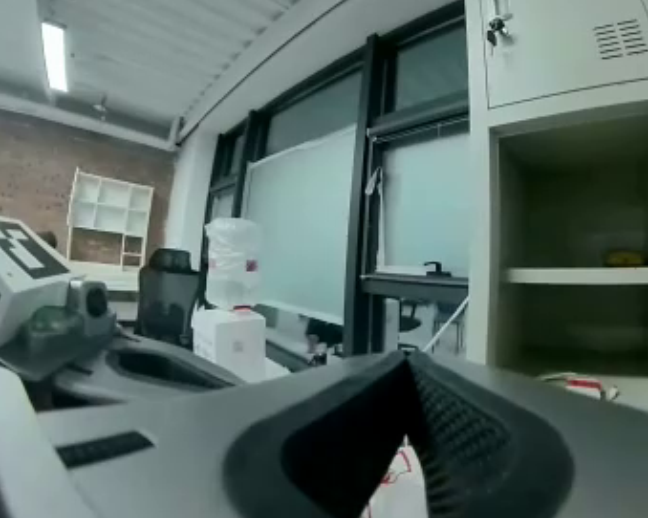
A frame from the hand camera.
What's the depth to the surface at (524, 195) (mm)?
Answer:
559 millimetres
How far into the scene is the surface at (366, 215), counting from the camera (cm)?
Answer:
152.3 centimetres
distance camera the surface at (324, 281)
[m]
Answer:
1.866 metres
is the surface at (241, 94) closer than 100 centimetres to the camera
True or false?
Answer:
false
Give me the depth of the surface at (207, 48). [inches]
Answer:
90.5 inches
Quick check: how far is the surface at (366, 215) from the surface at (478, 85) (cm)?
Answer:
117.1 centimetres
